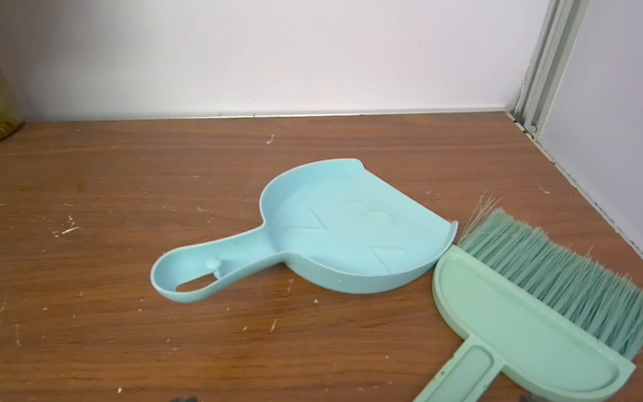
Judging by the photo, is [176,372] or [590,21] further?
[590,21]

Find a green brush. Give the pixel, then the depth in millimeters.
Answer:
(526, 335), 192 millimeters

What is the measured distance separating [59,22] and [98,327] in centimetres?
36.0

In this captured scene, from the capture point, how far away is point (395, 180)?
344 millimetres

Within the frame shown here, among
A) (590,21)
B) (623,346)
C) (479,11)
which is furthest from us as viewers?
(479,11)

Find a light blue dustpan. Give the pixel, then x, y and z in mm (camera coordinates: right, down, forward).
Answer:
(342, 239), at (18, 28, 262)

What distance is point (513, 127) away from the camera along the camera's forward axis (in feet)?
1.413

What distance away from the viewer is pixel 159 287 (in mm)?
194

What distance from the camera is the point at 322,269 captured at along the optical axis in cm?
22.1

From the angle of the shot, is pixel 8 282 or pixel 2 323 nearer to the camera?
pixel 2 323

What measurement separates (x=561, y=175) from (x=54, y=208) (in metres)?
0.502

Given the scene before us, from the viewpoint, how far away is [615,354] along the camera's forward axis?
7.08 inches

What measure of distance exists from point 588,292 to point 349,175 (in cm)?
21.0

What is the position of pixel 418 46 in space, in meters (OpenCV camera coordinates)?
(0.121, -0.175, 0.424)

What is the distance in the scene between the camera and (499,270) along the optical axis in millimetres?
234

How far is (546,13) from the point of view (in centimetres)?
40.2

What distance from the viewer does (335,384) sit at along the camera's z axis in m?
0.187

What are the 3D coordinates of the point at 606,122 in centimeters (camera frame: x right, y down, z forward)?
(28.2, -7.2, 32.4)

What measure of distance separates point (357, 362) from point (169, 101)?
15.78 inches
